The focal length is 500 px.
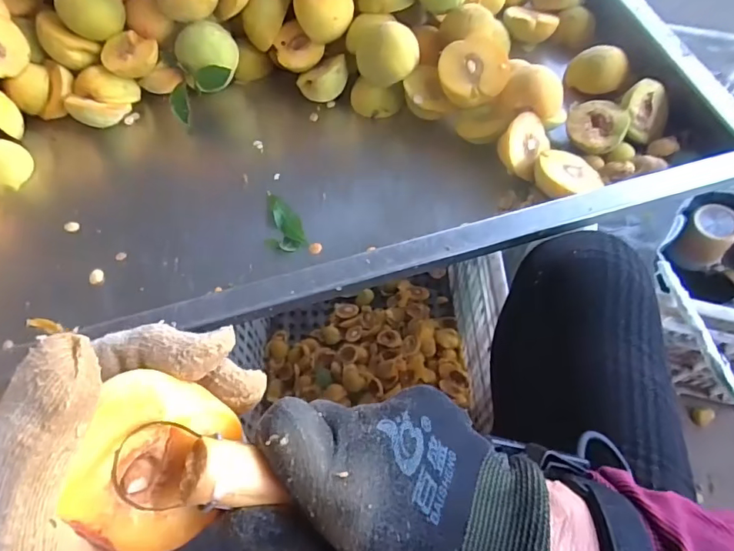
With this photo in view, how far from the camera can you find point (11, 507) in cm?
13.9

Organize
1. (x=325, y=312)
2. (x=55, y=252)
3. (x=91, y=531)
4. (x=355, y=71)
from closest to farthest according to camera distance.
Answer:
(x=91, y=531), (x=55, y=252), (x=355, y=71), (x=325, y=312)

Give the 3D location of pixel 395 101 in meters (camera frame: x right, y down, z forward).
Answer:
(0.032, -0.195, 0.557)

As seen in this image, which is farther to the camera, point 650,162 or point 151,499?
point 650,162

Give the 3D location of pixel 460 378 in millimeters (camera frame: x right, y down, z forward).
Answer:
(145, 159, 767)

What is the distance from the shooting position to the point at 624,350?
360 mm

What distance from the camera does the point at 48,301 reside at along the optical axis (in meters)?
0.460

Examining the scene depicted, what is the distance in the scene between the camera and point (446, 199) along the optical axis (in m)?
0.507

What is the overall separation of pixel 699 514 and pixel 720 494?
0.703 meters

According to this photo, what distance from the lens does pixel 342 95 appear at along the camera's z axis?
0.578 m

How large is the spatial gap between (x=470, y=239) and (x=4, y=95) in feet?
1.692

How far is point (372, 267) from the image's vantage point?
40.8 cm

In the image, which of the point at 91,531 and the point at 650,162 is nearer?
the point at 91,531

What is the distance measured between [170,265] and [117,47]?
0.855 feet

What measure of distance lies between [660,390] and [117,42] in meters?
0.617

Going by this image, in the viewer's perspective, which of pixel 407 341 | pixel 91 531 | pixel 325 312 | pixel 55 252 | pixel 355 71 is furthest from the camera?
pixel 325 312

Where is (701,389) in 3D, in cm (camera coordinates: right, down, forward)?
(54.4, 18.6, 80.8)

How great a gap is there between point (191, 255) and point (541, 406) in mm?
344

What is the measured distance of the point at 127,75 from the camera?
53.7cm

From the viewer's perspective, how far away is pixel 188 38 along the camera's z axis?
527mm

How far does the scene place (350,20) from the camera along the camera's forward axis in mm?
539

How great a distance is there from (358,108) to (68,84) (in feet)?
1.049

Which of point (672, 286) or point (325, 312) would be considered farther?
point (325, 312)
